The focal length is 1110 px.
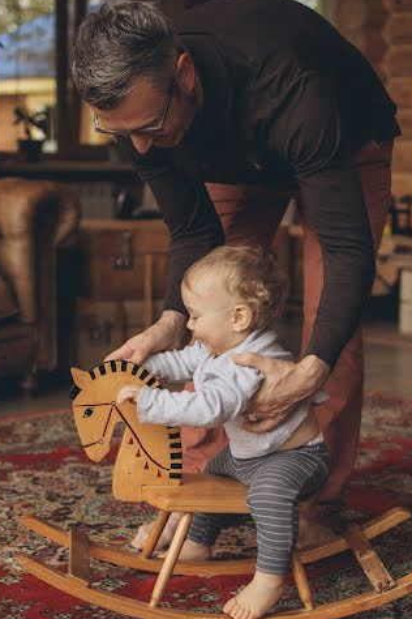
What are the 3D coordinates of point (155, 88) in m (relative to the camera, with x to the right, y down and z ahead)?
(-0.08, -0.36, 1.82)

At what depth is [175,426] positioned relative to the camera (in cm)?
199

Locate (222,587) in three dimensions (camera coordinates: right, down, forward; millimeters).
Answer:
(33, 554, 2217)

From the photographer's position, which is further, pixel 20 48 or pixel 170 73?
pixel 20 48

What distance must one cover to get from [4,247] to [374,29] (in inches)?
141

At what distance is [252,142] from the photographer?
79.9 inches

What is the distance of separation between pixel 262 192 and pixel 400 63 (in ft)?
14.6

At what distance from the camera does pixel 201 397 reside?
1927mm

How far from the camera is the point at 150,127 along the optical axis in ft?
6.10

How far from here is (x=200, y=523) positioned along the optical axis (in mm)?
2263

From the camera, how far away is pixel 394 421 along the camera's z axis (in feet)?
12.4

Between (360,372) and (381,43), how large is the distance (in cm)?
481

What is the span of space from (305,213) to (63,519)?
979 millimetres

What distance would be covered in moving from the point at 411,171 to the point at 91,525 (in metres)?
4.39

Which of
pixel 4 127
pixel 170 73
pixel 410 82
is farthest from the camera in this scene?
pixel 4 127

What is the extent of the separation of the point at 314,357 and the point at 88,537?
743 mm

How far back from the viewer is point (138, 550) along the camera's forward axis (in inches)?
95.3

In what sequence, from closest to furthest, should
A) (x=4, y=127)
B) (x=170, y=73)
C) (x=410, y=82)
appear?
1. (x=170, y=73)
2. (x=410, y=82)
3. (x=4, y=127)

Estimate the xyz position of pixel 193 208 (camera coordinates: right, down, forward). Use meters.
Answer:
(-0.03, -0.21, 2.31)

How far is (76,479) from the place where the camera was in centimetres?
303

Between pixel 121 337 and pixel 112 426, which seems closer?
pixel 112 426

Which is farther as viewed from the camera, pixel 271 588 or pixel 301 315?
pixel 301 315

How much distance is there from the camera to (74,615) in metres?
2.09
